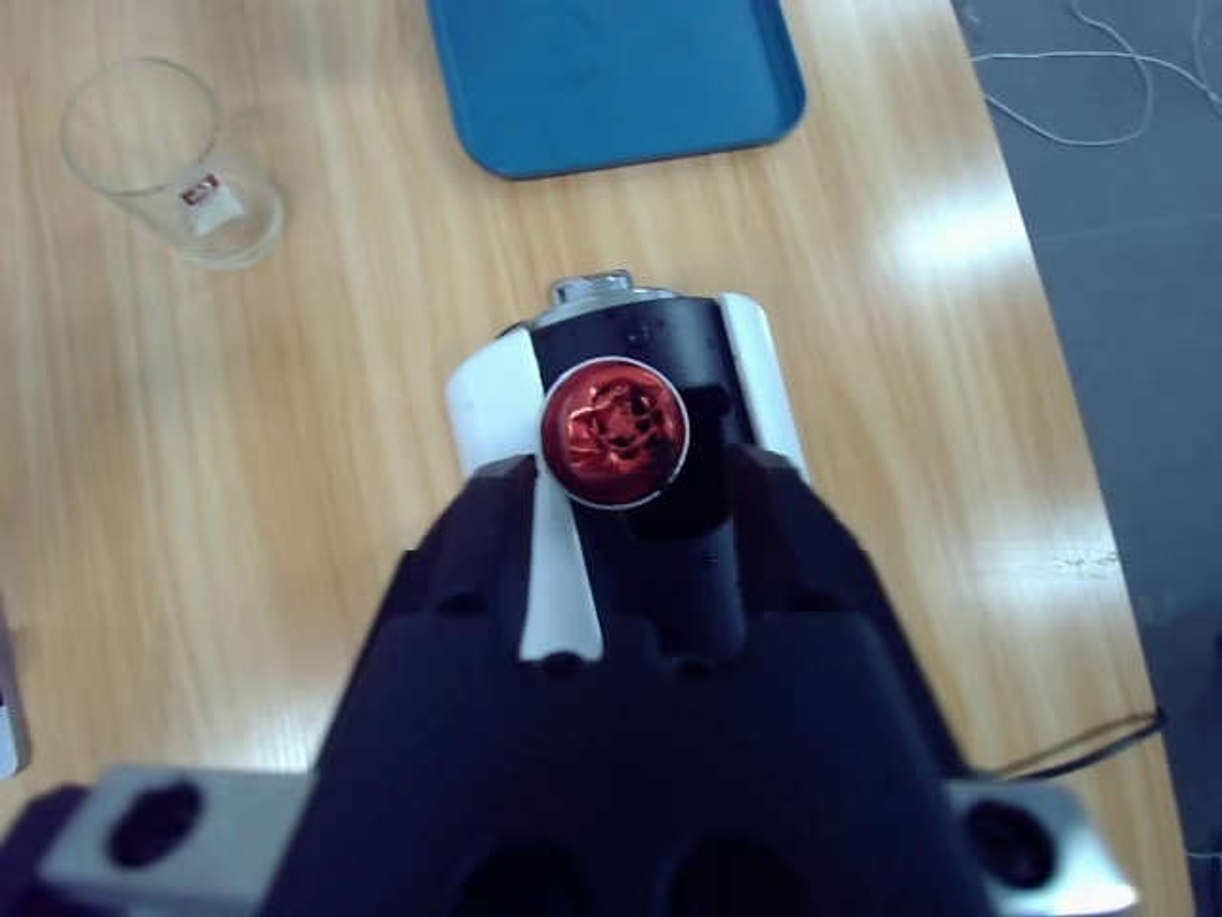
how wide would u say the red capsule at pixel (615, 430) is
0.032m
